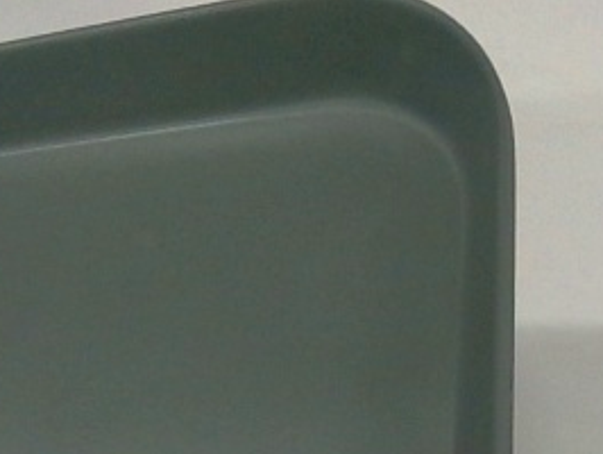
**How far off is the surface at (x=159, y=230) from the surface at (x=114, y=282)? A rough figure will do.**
1 centimetre

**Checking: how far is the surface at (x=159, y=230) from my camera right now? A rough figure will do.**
15 centimetres

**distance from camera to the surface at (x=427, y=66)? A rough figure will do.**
14 centimetres

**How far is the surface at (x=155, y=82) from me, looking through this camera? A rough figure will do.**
16 centimetres

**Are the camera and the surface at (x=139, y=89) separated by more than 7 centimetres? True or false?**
True

